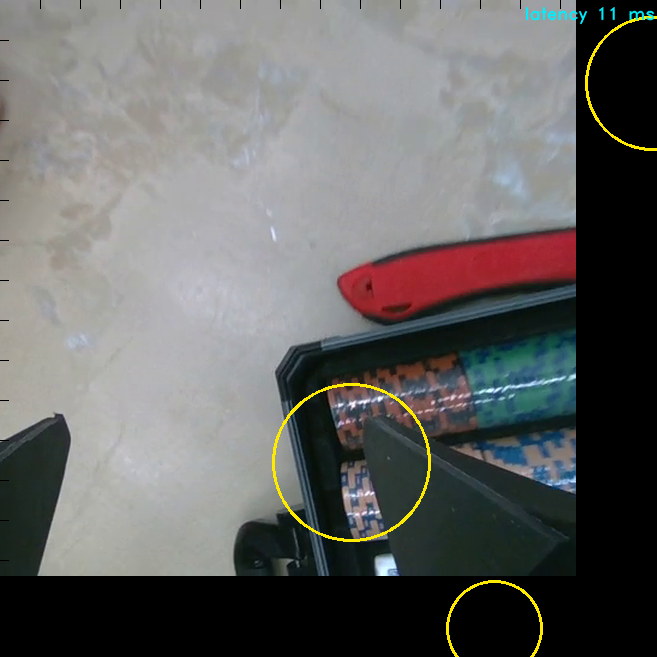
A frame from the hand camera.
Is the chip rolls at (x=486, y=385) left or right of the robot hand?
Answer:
right
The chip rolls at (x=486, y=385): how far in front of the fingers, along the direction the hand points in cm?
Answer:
6.7 centimetres
